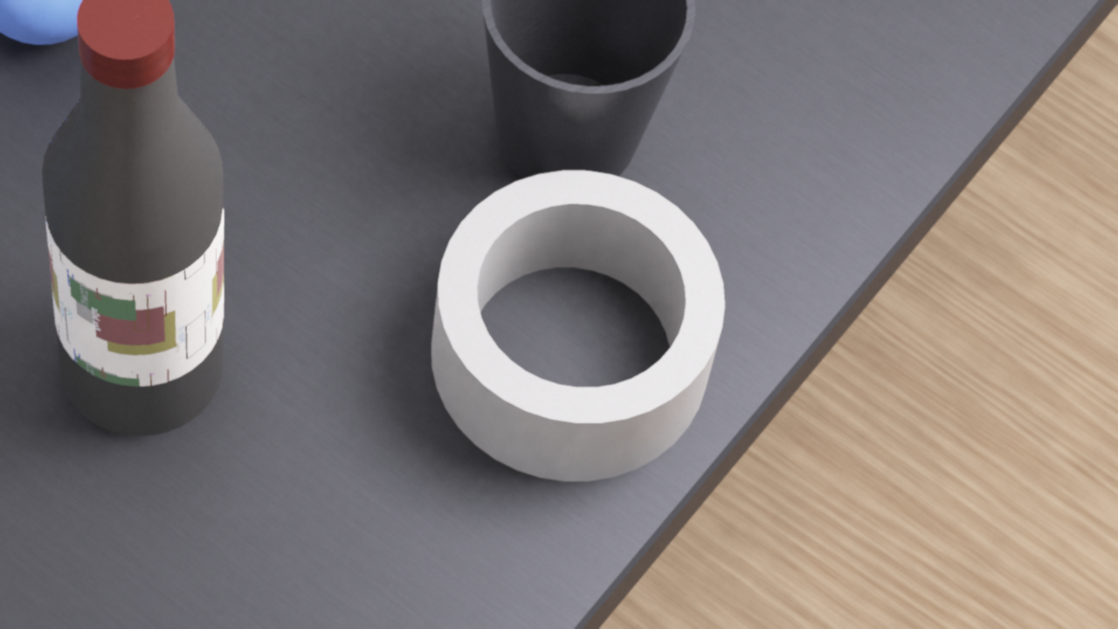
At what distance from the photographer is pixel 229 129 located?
1.314 meters

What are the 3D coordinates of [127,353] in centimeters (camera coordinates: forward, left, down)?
(119.2, 15.0, 1.4)

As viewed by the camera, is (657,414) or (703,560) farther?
(703,560)

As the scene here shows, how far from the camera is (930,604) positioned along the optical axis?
2.017 m

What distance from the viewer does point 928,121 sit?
52.85 inches

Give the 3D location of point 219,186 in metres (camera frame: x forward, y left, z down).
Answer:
(1.141, 0.113, -0.043)

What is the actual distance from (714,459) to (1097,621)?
81.0 cm

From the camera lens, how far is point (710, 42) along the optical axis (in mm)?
1351

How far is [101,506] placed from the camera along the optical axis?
123.4cm

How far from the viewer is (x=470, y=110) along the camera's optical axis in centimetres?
132.7

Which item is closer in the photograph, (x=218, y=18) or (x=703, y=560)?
(x=218, y=18)

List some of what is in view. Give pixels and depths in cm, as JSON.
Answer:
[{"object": "cup", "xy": [580, 55], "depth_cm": 132.5}, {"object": "bottle", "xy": [134, 230], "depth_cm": 112.2}]

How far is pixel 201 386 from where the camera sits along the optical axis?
1.237 meters

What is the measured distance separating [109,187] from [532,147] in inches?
8.68

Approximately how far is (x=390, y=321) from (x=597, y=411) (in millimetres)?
105

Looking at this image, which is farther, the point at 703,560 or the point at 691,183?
the point at 703,560

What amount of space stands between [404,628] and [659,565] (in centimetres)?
80.1

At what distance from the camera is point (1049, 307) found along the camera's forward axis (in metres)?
2.120
